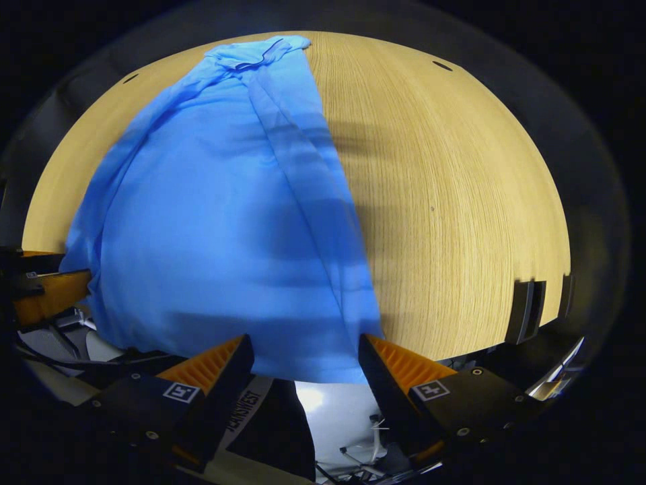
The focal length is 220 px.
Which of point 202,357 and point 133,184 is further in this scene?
point 133,184

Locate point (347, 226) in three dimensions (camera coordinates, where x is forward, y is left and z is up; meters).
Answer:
(0.140, -0.016, 0.012)

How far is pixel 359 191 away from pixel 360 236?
0.04 meters

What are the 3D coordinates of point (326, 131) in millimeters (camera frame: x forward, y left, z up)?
(153, -5, 102)

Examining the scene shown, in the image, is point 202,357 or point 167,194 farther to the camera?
point 167,194

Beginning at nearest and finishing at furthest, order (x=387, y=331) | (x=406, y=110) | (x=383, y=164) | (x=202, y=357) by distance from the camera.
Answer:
(x=202, y=357), (x=387, y=331), (x=383, y=164), (x=406, y=110)

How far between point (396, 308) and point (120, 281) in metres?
0.23

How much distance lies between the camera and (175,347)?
0.397ft

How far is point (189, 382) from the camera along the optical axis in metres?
0.07

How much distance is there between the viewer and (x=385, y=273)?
14.1cm

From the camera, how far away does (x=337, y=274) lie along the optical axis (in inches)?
5.34

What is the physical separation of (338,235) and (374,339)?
0.269 ft

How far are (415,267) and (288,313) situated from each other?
95mm

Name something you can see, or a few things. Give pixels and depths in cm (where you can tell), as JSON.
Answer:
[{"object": "dark bracket", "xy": [526, 310]}, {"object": "shirt", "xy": [220, 215], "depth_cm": 13.9}, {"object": "table", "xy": [462, 201], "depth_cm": 15.8}, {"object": "pale floor", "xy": [334, 404]}]

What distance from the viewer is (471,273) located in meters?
0.15

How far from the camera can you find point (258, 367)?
126 mm

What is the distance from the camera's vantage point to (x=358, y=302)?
0.13 m

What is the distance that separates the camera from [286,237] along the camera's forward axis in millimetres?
139
